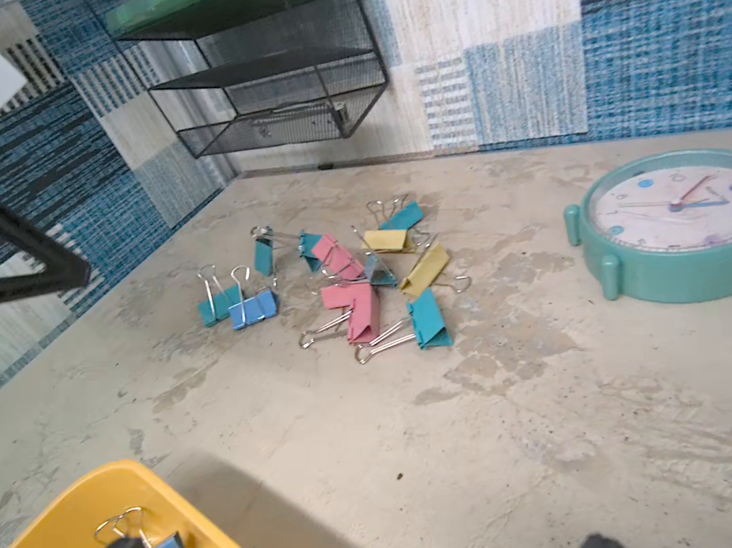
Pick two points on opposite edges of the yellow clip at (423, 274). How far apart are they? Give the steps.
Real span ≈ 5.6 cm
Edge pixels: (408, 295), (443, 248)
Apparent span = √((443 - 408)² + (295 - 248)²) = 59 px
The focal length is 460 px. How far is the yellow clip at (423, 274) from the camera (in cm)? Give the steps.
Distance from the camera = focal length · real span / apparent span = 460 · 5.6 / 59 = 43.7 cm
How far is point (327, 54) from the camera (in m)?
0.606
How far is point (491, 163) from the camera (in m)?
0.549
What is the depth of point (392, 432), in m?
0.325
